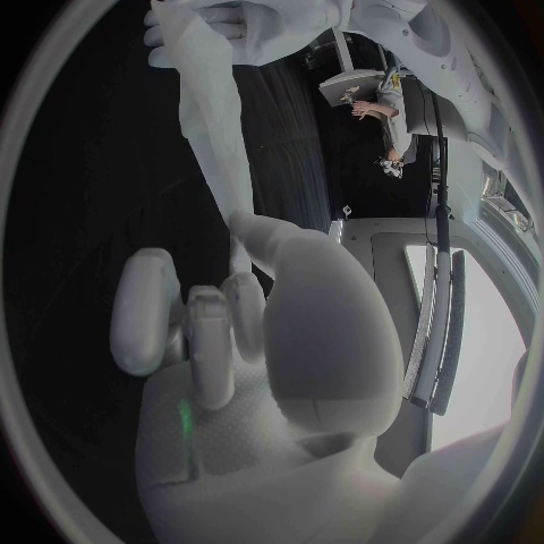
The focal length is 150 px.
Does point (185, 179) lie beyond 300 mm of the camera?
yes
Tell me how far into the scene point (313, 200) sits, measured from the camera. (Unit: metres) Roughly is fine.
about 1.65 m
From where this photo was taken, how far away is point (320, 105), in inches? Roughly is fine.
about 66 in
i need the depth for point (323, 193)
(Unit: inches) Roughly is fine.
about 81 in
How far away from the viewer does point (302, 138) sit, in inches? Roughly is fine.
about 53 in
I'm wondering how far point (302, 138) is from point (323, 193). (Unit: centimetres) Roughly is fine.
about 89 cm
